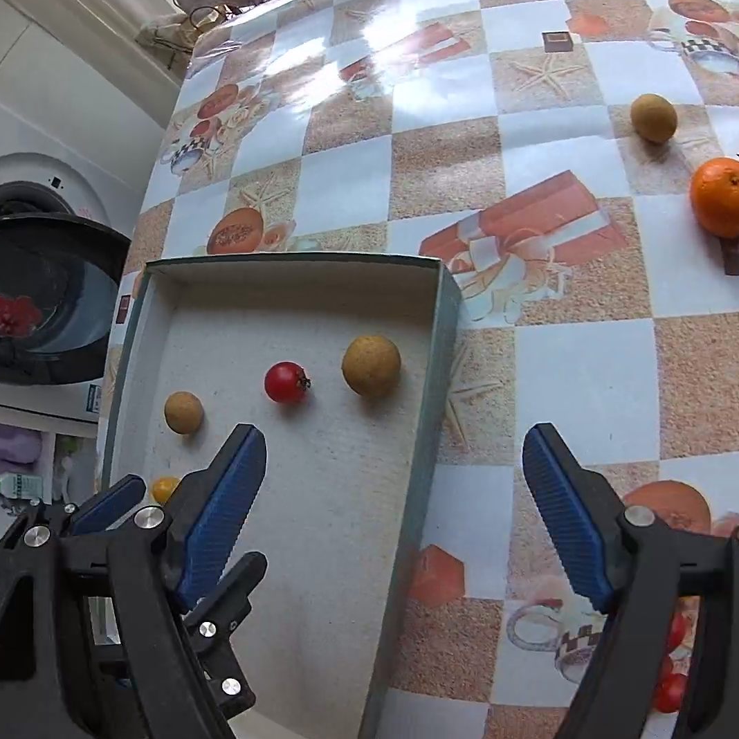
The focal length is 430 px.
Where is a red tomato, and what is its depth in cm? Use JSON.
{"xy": [286, 382], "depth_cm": 20.3}
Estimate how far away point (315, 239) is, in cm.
24.7
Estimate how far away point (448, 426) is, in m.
0.190
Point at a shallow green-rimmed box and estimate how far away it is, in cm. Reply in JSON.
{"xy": [445, 333], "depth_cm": 18.1}
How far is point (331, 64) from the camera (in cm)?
29.5
